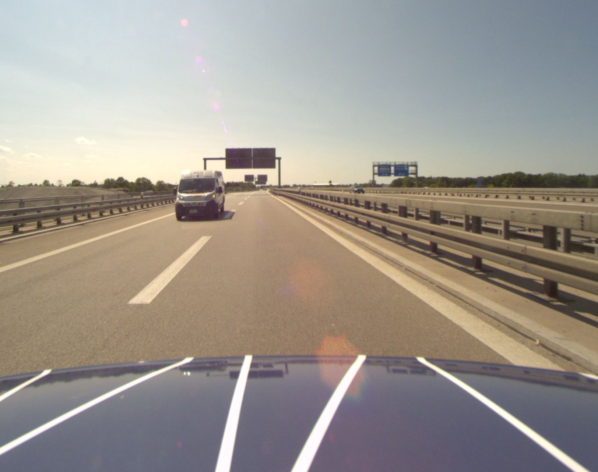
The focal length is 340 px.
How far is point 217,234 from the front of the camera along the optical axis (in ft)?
37.6

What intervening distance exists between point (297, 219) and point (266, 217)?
1926 mm

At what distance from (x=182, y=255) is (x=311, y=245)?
3439mm

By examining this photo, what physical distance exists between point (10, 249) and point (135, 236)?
3.59 m

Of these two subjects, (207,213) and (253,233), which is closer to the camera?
(253,233)

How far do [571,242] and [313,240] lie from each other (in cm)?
669

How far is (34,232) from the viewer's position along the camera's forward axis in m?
11.5

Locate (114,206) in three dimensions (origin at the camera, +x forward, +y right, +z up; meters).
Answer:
(18.15, -10.85, 1.63)

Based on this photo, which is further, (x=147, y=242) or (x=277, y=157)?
(x=277, y=157)

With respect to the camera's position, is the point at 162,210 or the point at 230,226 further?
the point at 162,210

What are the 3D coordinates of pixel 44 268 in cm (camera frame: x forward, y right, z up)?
(680, -564, -75)

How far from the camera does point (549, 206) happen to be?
2353 centimetres

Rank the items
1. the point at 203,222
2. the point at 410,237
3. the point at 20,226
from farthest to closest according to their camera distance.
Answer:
1. the point at 203,222
2. the point at 20,226
3. the point at 410,237

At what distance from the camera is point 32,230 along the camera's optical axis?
39.2 ft

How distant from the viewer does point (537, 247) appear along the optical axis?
724 cm

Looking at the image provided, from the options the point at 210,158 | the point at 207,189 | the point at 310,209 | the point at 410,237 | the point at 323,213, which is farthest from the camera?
the point at 210,158

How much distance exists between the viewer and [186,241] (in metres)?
10.1

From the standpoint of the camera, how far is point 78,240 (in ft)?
33.7

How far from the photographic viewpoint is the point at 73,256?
7.98 m

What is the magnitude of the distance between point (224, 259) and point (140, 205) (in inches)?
696

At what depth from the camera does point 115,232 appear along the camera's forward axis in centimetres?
1231

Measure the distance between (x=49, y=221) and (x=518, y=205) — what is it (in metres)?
28.4

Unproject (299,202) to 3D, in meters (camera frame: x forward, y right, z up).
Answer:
(27.70, -0.13, 2.78)
